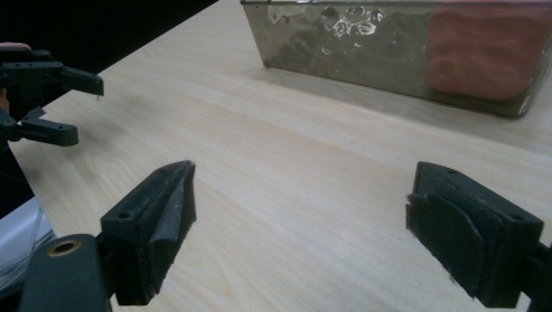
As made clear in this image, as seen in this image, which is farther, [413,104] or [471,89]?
[413,104]

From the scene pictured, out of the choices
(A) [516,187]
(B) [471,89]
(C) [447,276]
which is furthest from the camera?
(B) [471,89]

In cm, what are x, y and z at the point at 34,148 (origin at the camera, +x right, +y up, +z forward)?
(-31.8, 0.9, 37.0)

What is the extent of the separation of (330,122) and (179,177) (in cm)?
17.9

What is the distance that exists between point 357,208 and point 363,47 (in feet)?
0.43

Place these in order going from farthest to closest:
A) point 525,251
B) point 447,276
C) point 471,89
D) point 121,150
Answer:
1. point 121,150
2. point 471,89
3. point 447,276
4. point 525,251

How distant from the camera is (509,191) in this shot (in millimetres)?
161

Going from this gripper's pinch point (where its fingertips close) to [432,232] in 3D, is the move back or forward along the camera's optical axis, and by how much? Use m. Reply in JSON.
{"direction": "back", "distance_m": 0.028}

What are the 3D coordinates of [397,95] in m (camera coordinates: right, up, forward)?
(0.105, 0.052, 0.243)

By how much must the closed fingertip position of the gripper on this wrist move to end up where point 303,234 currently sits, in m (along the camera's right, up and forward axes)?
(0.009, -0.043, 0.066)

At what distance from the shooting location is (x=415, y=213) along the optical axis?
0.09 m

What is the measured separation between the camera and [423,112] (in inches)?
8.73

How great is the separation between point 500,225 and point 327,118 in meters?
0.19

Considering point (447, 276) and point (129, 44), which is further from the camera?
point (129, 44)

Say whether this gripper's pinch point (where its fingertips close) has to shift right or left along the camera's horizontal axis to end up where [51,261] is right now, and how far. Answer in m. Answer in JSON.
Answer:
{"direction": "left", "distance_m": 0.053}

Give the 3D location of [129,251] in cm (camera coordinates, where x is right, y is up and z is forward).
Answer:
(-3.3, -2.2, 6.4)

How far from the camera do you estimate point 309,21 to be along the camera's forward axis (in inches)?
9.70

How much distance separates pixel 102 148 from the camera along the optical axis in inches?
12.66

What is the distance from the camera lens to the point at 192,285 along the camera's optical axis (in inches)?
6.91

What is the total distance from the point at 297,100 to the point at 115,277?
236 mm

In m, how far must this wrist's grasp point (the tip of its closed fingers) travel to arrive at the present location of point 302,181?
0.10

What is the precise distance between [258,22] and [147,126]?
170 mm

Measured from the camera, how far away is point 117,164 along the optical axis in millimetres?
291

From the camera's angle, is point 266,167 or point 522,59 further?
point 266,167

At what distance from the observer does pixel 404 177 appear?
18.7cm

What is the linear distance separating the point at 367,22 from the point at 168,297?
0.23 metres

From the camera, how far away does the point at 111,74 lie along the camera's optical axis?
48.3cm
